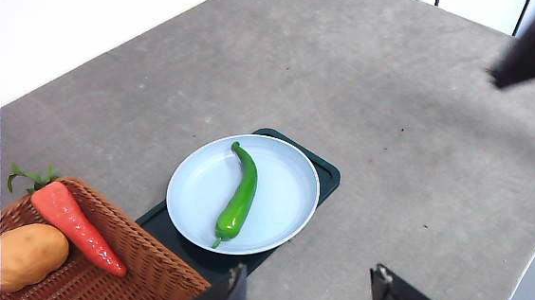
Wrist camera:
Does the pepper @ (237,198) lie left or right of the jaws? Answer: Left.
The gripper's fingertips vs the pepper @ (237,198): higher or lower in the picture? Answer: Lower.
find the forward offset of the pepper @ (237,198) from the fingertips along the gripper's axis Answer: 16.4 in.
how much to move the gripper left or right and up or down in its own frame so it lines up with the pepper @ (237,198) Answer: Left by 3.8 in, then down by 5.3 in.
